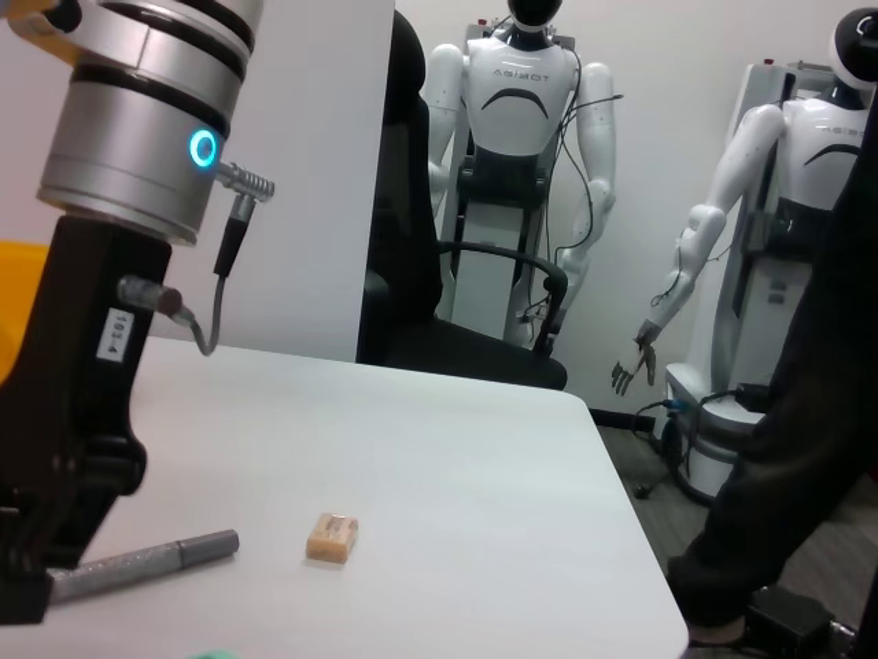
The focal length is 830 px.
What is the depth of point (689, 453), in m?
2.546
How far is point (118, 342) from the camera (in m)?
0.292
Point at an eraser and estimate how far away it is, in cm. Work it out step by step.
Location: (334, 536)
Edges: (310, 534), (353, 542)
Size in the image = √((353 − 310)² + (542 − 534)²) = 44 px
True size ≈ 2.4 cm
Distance = focal length × true size / size in the image = 830 × 2.4 / 44 = 45.3 cm
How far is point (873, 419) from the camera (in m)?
1.314
